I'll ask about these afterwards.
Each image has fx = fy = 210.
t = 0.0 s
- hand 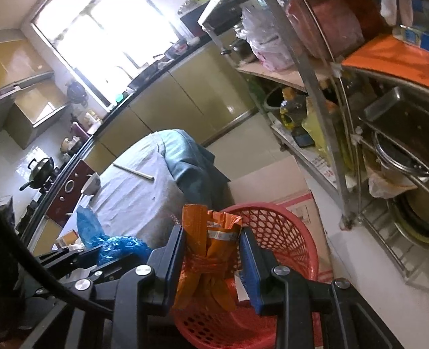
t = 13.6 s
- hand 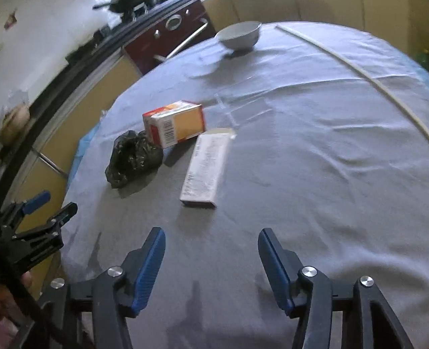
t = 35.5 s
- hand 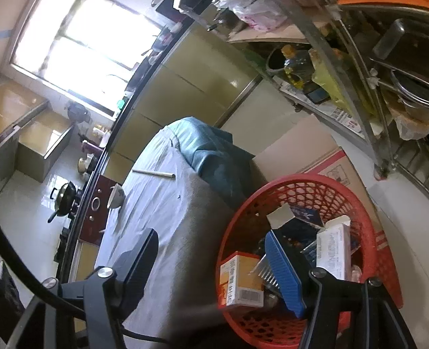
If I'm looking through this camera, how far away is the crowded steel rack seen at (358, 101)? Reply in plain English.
Seen from the camera, the crowded steel rack seen at (358, 101) lies at a depth of 15.1 inches.
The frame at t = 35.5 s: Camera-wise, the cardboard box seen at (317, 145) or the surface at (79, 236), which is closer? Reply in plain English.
The nearer to the camera, of the cardboard box seen at (317, 145) and the surface at (79, 236), is the cardboard box seen at (317, 145).
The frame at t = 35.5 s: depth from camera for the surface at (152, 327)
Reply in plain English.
The surface at (152, 327) has a depth from the camera of 11.1 inches.
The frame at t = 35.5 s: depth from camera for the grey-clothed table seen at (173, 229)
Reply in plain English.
The grey-clothed table seen at (173, 229) sits 14.0 inches from the camera.
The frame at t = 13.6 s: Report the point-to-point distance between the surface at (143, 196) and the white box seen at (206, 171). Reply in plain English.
distance from the surface at (143, 196) to the white box seen at (206, 171) is roughly 4.4 inches
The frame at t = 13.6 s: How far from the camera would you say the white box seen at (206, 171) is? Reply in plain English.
The camera is separated from the white box seen at (206, 171) by 9.9 inches.
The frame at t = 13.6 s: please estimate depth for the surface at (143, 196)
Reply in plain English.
From the lens, the surface at (143, 196) is about 11.6 inches away.
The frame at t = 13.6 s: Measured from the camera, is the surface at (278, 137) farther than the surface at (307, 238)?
Yes
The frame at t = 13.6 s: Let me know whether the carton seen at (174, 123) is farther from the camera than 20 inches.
No
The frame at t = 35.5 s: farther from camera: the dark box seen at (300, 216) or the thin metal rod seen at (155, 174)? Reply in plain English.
Comparing the dark box seen at (300, 216) with the thin metal rod seen at (155, 174), the object at greater depth is the thin metal rod.
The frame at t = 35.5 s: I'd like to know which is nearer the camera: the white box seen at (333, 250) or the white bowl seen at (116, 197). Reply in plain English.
In the depth comparison of the white box seen at (333, 250) and the white bowl seen at (116, 197), the closer one is the white box.
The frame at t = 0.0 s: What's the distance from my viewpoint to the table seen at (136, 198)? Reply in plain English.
The distance between the lens and the table seen at (136, 198) is 19.0 inches.
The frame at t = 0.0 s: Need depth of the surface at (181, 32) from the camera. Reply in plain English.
Measured from the camera, the surface at (181, 32) is 66.7 inches away.
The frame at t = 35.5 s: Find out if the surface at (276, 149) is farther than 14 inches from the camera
Yes
